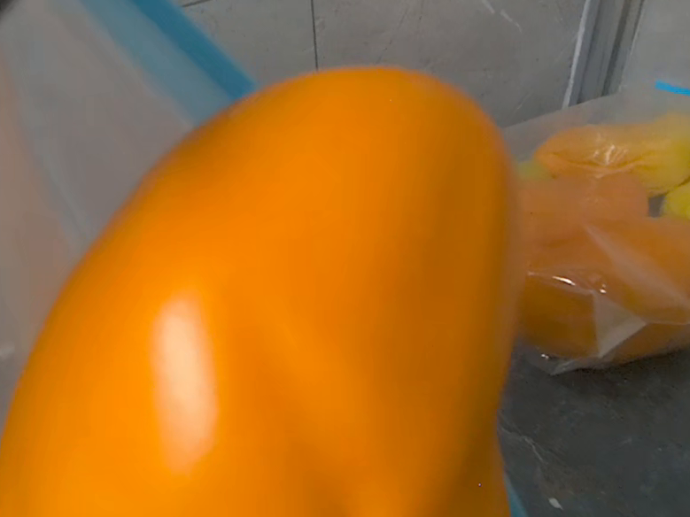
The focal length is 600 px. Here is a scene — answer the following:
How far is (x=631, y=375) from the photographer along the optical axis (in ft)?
1.277

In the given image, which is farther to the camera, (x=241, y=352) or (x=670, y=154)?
(x=670, y=154)

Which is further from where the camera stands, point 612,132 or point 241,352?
point 612,132

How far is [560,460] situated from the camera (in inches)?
13.71

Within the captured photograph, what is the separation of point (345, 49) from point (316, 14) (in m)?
0.037

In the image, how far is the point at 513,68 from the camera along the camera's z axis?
1.947 ft

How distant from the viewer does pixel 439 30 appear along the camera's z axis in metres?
0.539

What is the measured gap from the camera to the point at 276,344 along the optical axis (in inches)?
2.47

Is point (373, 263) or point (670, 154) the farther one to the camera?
point (670, 154)

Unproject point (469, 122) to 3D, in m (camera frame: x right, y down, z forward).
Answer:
(0.015, -0.016, 0.081)

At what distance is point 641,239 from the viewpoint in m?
0.350

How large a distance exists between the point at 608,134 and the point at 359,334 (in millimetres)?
468

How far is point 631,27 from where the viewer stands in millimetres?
588

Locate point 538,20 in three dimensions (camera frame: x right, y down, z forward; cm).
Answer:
(16.9, -19.5, 57.7)

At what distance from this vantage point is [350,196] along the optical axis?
0.220ft

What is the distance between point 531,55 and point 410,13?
0.468 ft

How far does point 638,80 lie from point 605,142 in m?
0.162
